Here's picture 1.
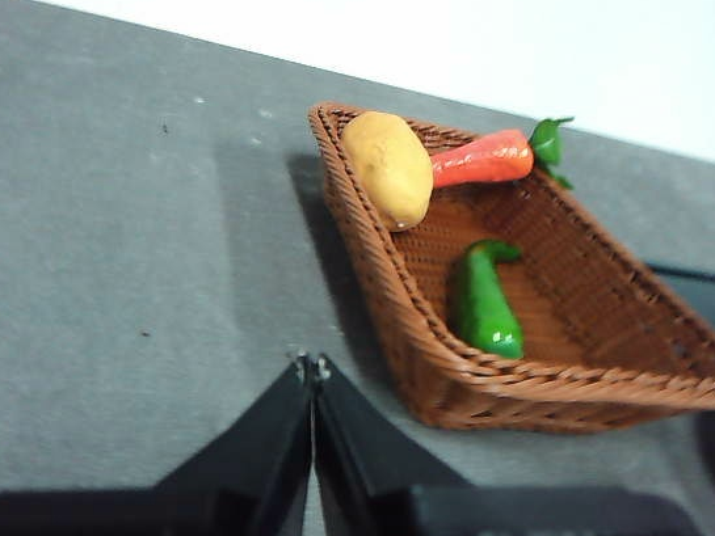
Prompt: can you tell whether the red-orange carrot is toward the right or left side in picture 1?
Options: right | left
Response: right

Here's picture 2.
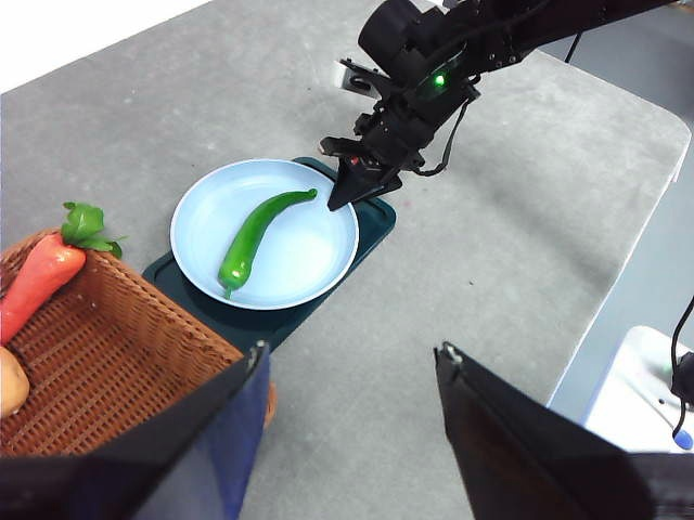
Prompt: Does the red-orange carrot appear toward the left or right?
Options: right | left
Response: left

